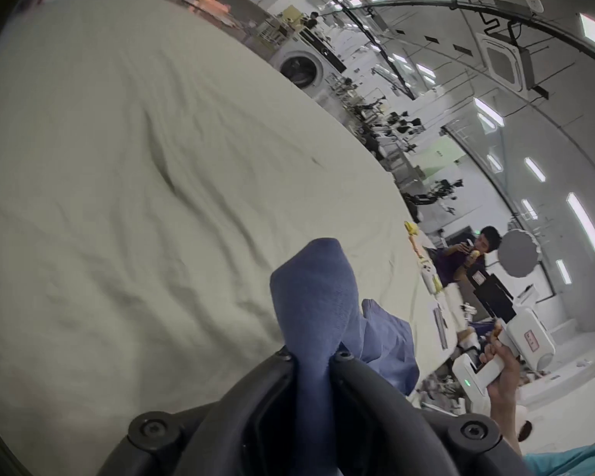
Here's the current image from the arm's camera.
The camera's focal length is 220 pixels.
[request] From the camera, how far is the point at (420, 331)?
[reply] 0.51m
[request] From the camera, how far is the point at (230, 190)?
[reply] 0.25m
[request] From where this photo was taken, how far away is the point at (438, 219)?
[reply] 4.49m
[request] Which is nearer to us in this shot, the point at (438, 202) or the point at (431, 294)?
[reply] the point at (431, 294)
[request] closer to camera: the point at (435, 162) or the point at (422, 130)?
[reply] the point at (435, 162)
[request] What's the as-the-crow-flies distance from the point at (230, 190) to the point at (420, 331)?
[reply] 0.59m
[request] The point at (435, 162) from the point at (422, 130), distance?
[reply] 2.24m
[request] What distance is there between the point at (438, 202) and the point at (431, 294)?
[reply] 4.42m
